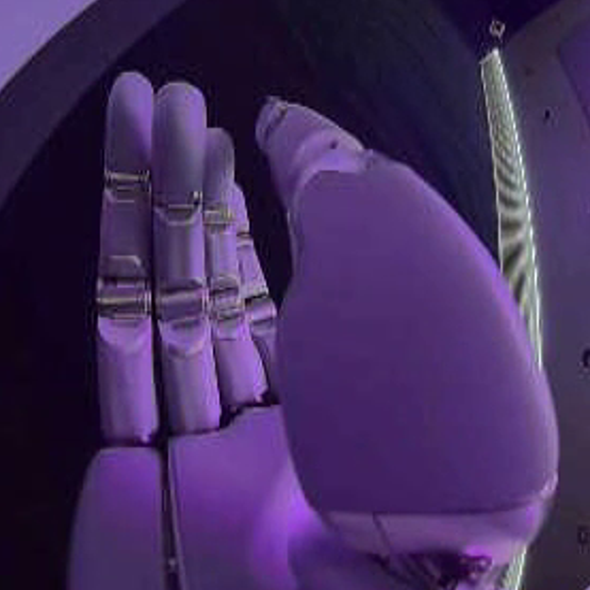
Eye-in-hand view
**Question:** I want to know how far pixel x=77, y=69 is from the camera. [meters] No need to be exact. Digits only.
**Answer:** 0.19

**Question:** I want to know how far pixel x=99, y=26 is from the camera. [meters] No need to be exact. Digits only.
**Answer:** 0.18

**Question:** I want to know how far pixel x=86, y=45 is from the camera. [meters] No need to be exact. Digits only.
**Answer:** 0.18

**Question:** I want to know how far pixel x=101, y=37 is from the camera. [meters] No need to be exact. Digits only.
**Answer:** 0.19

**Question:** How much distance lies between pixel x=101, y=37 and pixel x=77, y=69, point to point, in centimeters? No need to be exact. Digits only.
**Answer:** 3

